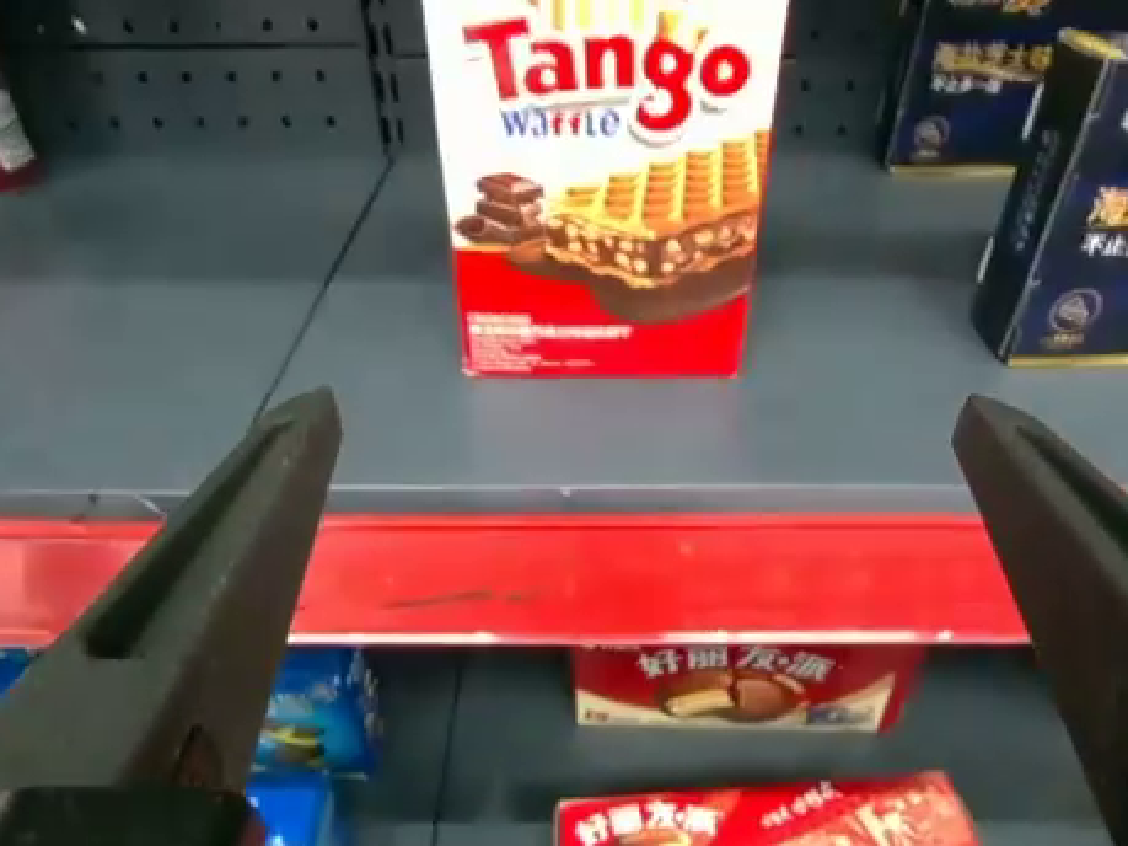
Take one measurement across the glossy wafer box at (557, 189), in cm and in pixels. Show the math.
Actual size ≈ 9.5 cm
Edge pixels: (446, 189), (765, 189)
Size in pixels = 765 - 446 = 319 px
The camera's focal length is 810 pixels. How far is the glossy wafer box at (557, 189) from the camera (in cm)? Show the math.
Distance = focal length * actual size / size in pixels = 810 * 9.5 / 319 = 24.1 cm
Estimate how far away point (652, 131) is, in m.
0.23
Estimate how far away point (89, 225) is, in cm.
38.7
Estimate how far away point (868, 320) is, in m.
0.31
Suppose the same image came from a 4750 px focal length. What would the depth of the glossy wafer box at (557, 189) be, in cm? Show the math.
Distance = focal length * actual size / size in pixels = 4750 * 9.5 / 319 = 141.5 cm
